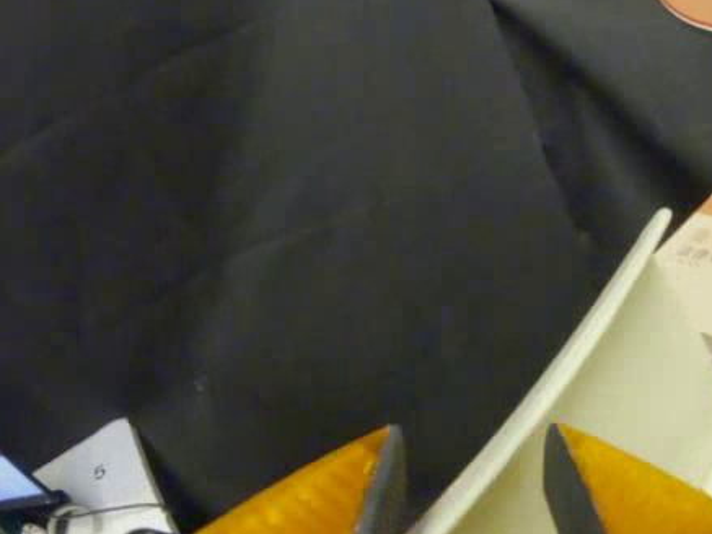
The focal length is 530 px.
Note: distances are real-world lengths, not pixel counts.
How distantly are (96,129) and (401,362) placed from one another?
0.554 metres

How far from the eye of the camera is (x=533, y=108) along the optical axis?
2.458 feet

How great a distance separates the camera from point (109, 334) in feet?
2.123

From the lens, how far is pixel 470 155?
0.728 meters

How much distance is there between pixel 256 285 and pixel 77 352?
0.285 m

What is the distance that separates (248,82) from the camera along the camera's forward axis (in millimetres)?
612

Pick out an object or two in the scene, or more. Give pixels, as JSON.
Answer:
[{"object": "white sheet", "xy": [109, 474]}]

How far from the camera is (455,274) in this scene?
2.510 ft

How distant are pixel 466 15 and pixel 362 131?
257mm

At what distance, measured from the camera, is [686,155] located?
59.2cm

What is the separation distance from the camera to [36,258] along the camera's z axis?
0.583 meters

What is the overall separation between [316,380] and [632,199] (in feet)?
1.852

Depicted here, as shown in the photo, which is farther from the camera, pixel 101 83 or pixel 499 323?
pixel 499 323

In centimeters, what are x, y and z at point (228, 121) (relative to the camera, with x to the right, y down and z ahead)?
(-16.6, -19.9, 62.1)

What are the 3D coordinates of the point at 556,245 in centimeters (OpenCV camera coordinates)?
(32.4, -3.7, 81.3)

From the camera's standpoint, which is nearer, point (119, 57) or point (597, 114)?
point (119, 57)

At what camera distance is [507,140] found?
2.426ft
